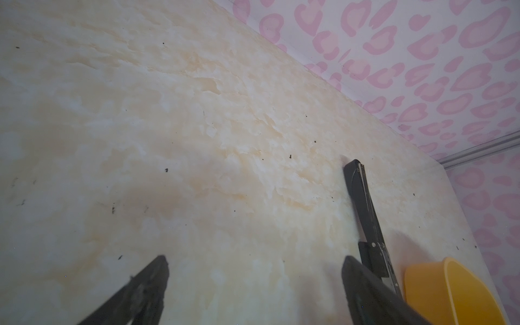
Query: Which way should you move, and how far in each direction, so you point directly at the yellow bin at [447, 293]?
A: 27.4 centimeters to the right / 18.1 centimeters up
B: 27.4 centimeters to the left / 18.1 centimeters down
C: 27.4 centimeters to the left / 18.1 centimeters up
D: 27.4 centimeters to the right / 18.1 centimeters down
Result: D: 27.4 centimeters to the right / 18.1 centimeters down
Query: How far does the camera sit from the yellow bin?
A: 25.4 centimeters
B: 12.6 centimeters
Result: A: 25.4 centimeters
